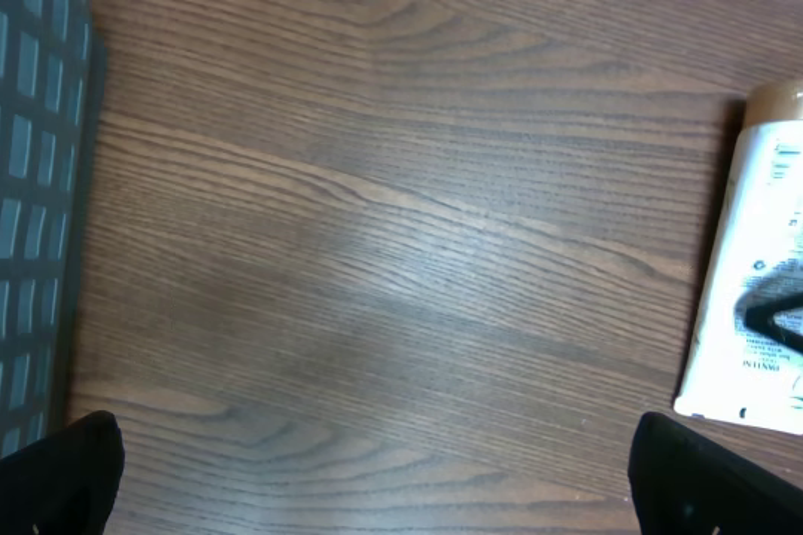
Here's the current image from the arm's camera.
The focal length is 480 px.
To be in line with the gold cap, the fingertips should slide 25.7 centimeters to the right.
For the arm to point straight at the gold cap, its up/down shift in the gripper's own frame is 3.8 centimeters up.
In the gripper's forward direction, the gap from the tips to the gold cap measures 22.9 centimeters.
